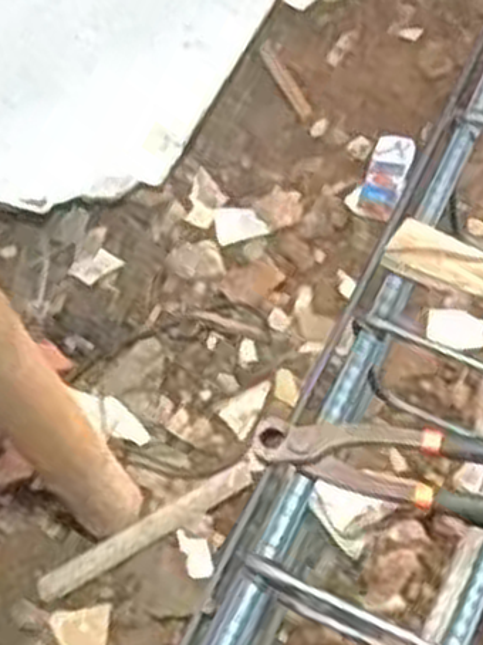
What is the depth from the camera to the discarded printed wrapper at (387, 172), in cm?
158.2
